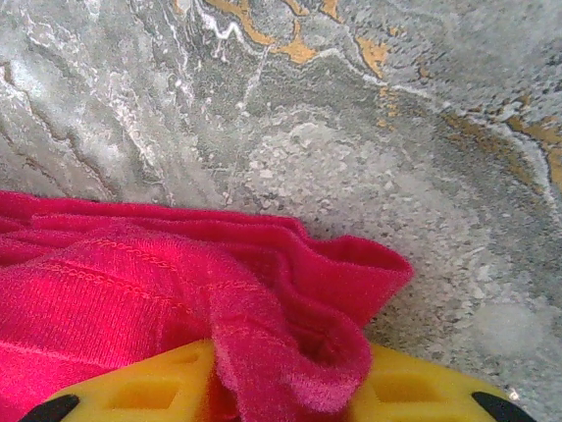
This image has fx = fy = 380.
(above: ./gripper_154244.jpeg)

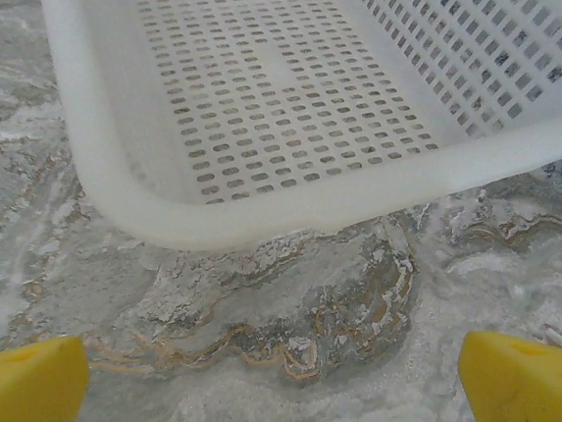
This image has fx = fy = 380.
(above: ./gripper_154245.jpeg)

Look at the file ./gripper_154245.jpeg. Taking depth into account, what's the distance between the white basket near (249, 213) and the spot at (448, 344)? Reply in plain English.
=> I get 15.6 centimetres.
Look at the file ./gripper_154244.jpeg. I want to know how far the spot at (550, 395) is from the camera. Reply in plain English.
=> Its depth is about 7.6 centimetres.
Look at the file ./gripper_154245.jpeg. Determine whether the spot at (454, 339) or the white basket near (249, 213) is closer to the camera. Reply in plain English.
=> The white basket near (249, 213), I think.
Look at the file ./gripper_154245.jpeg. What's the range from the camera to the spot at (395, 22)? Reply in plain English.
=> Somewhere near 30.7 centimetres.
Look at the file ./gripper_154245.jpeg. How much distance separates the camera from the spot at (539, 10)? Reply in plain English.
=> Approximately 22.0 centimetres.
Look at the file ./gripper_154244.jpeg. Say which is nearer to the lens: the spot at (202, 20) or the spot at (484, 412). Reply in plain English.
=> Closer: the spot at (484, 412)
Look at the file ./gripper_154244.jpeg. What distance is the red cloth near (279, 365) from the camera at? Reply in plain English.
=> Looks like 6.6 centimetres.
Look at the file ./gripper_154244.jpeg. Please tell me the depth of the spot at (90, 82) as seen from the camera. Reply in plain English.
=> The camera is 10.4 centimetres from the spot at (90, 82).
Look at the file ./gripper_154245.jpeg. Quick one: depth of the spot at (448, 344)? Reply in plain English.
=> 20.8 centimetres from the camera.
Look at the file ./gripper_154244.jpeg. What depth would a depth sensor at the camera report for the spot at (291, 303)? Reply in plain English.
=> Around 8.2 centimetres.
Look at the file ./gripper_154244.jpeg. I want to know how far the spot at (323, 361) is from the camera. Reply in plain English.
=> It's 8.2 centimetres away.
